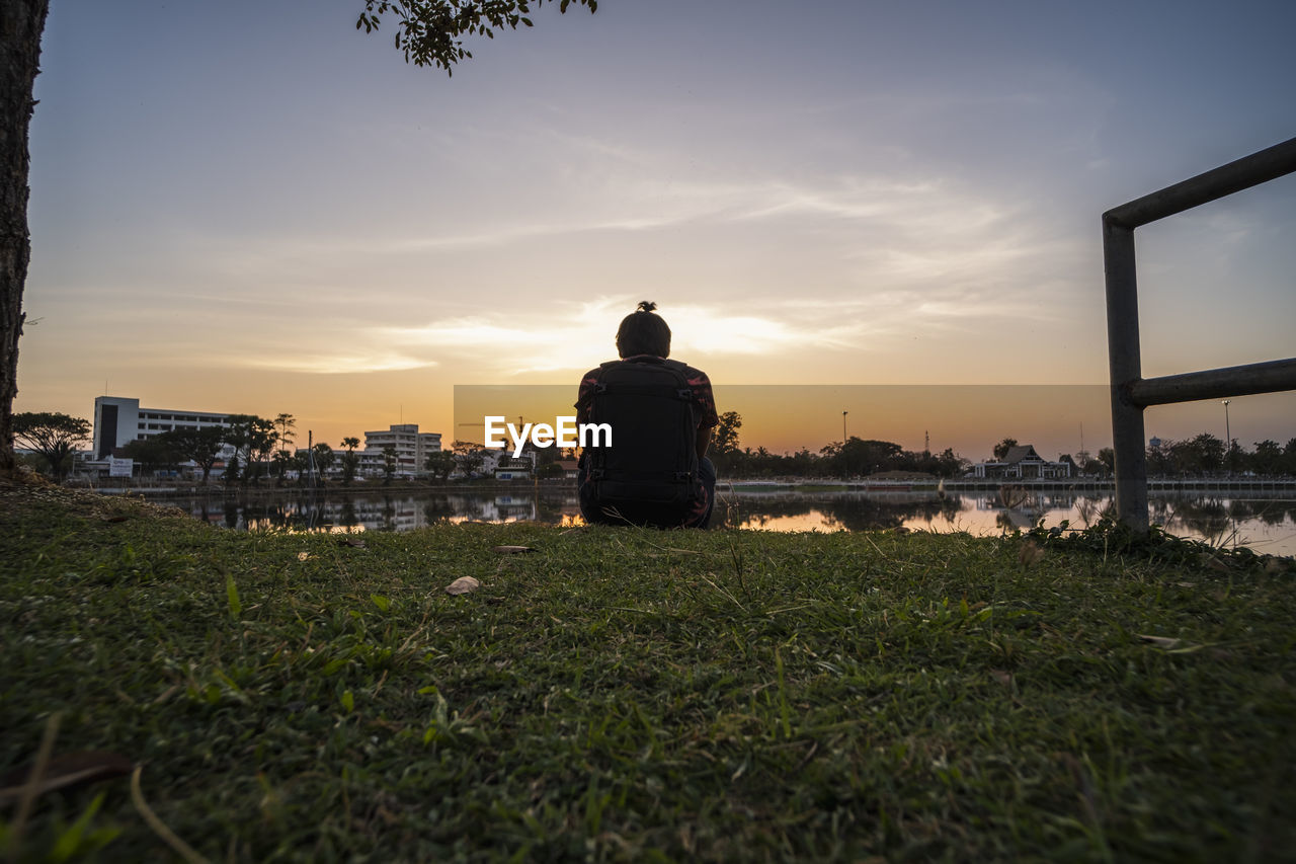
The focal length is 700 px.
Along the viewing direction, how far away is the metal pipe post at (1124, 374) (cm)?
222
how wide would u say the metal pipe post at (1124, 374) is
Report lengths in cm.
10
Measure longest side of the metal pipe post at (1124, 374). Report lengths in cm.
98
